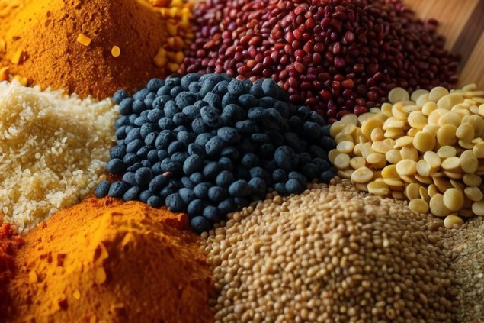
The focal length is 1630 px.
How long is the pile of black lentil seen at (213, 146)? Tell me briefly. close to 4 inches
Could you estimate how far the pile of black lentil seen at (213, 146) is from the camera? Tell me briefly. Somewhere near 28 inches.
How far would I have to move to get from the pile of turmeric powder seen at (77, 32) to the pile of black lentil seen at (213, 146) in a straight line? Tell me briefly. About 3 inches apart.
